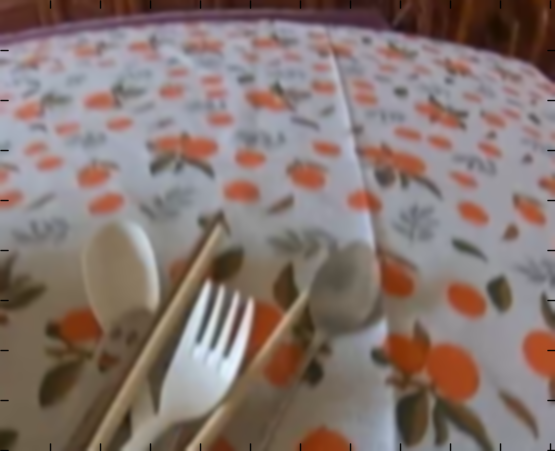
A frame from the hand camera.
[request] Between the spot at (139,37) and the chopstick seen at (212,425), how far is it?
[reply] 53.1cm
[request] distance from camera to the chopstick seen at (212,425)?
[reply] 15.0cm
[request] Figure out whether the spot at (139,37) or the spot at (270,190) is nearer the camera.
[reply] the spot at (270,190)
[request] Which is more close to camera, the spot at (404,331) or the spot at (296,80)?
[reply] the spot at (404,331)
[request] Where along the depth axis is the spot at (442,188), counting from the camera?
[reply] 30.1cm
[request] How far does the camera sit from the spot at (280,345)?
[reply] 19.3cm
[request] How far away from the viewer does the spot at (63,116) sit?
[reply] 37.5cm
